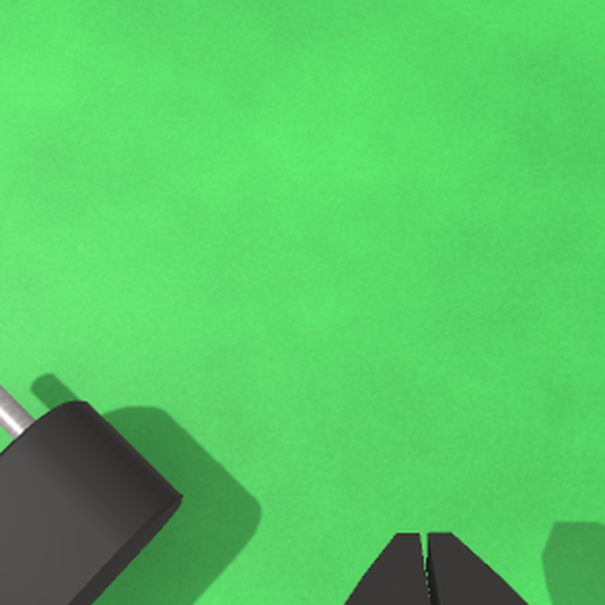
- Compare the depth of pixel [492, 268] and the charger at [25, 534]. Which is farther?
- Pixel [492, 268]
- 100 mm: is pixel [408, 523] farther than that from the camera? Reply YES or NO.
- YES
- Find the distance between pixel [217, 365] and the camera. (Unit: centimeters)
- About 14.9 cm
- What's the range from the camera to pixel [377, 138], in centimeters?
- About 15.4 cm
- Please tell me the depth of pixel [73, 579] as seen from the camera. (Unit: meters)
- About 0.122 m
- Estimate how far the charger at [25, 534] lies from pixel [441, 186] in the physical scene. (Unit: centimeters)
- About 8.9 cm
